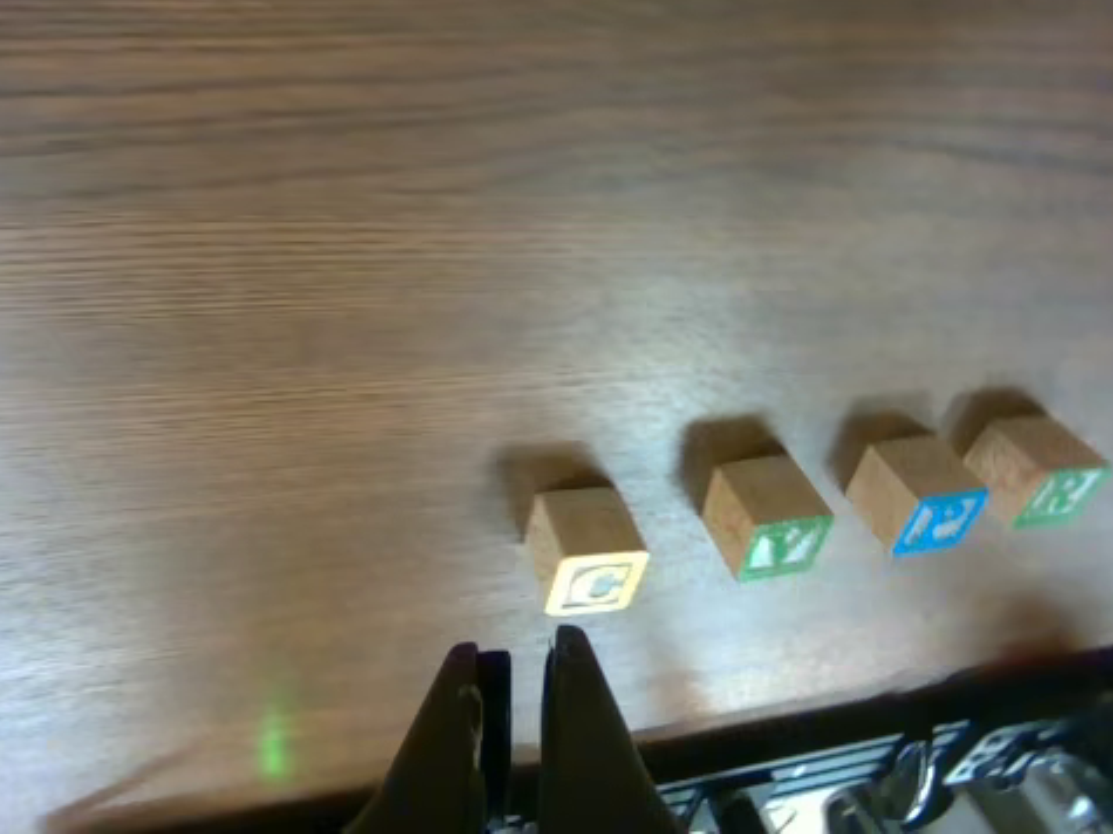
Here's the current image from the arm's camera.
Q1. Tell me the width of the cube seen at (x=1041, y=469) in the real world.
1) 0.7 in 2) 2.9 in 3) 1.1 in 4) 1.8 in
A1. 4

